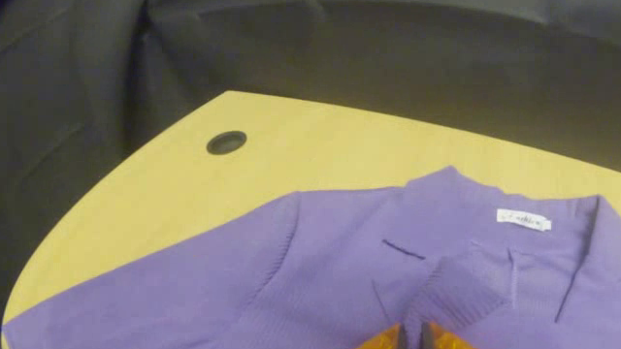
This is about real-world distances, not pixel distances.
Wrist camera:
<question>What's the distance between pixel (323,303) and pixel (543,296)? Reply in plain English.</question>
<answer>A string stretched from pixel (323,303) to pixel (543,296) would measure 6.1 in.</answer>
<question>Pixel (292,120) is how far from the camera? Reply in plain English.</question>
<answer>From the viewpoint of this photo, pixel (292,120) is 16.9 in away.</answer>
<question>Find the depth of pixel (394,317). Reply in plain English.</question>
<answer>Looking through the camera, pixel (394,317) is about 6.8 in away.</answer>
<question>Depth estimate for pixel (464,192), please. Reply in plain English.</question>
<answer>The distance from the camera to pixel (464,192) is 10.1 in.</answer>
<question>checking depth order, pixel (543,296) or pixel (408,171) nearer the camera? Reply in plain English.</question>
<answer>In the comparison between pixel (543,296) and pixel (408,171), the closer to the camera is pixel (543,296).</answer>
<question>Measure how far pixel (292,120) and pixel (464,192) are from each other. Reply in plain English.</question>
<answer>From pixel (292,120) to pixel (464,192) it is 10.2 in.</answer>
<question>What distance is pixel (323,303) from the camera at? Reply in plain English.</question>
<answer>The distance between the lens and pixel (323,303) is 7.5 in.</answer>
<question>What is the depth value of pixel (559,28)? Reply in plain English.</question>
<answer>The camera is separated from pixel (559,28) by 8.4 in.</answer>
